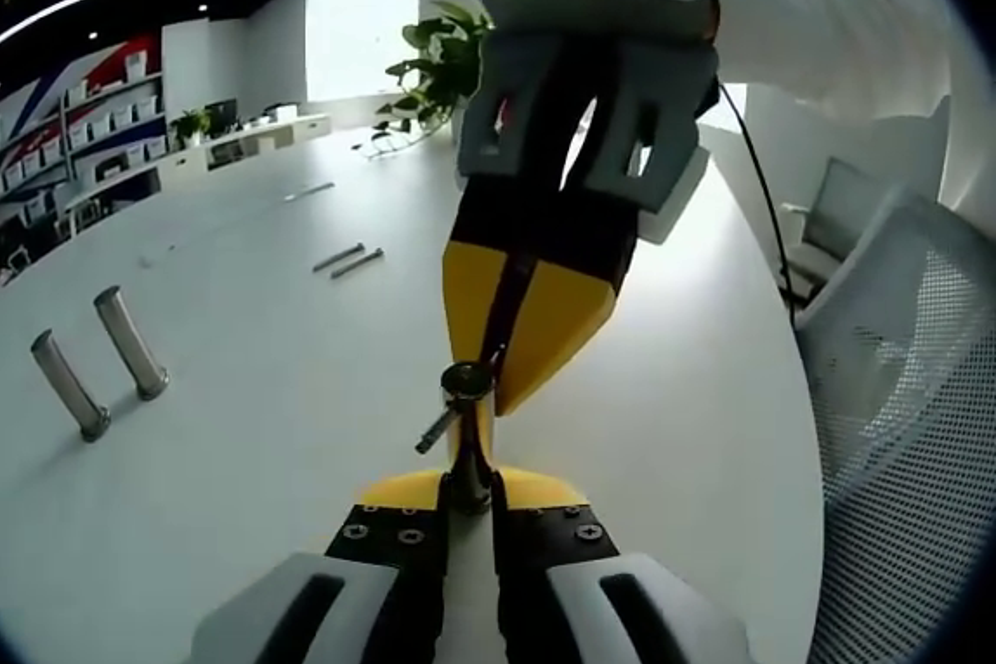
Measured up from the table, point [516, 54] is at 0.141 meters.
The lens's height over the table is 0.127 meters.
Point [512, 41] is 0.146 meters above the table.
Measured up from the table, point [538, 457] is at 0.000 meters.
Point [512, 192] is 0.097 meters above the table.
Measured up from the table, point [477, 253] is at 0.082 meters.
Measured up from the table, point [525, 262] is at 0.082 meters.
